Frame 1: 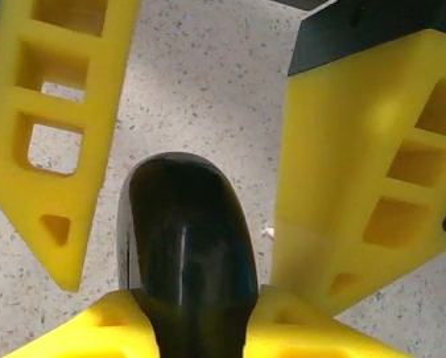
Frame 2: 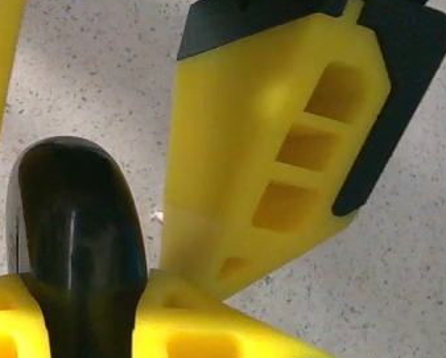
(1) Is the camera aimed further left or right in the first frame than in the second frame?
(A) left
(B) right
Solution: A
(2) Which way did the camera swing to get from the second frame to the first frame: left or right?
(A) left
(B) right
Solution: A
